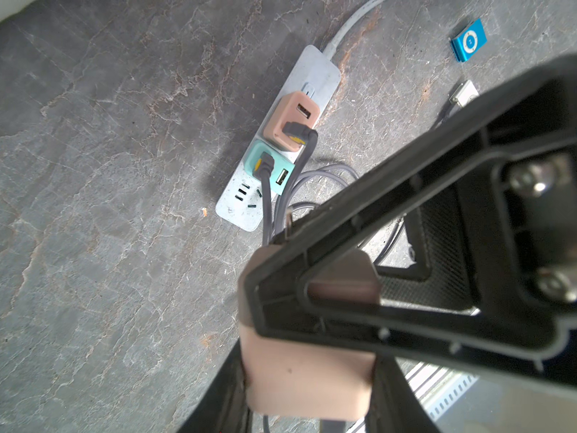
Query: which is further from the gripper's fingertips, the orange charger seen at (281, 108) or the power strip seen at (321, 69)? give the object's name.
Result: power strip
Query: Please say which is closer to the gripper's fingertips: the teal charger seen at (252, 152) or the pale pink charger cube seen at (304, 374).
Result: pale pink charger cube
